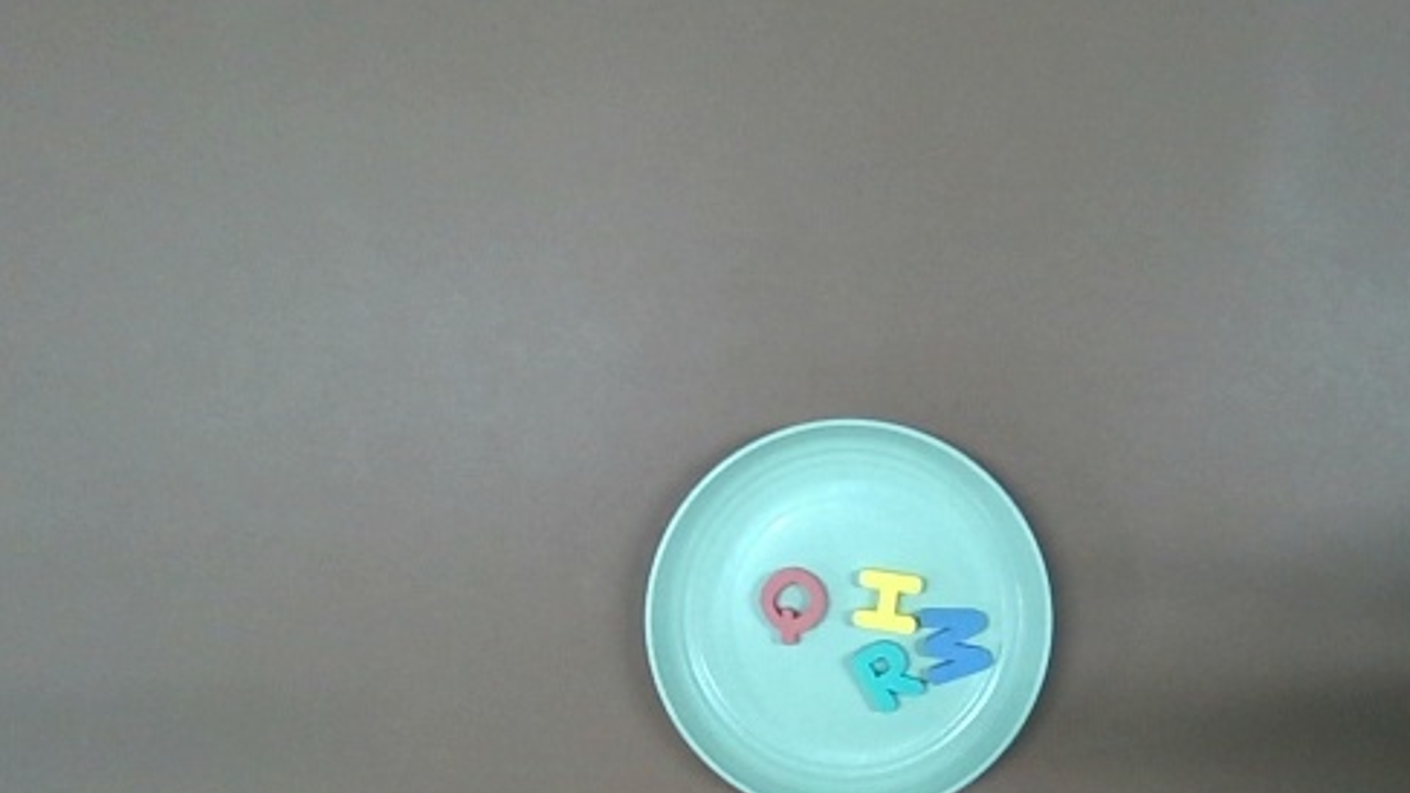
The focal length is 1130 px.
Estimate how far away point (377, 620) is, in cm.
58.9
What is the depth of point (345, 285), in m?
0.572
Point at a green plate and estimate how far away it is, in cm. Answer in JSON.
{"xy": [835, 719], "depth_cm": 57.6}
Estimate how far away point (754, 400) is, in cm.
56.9
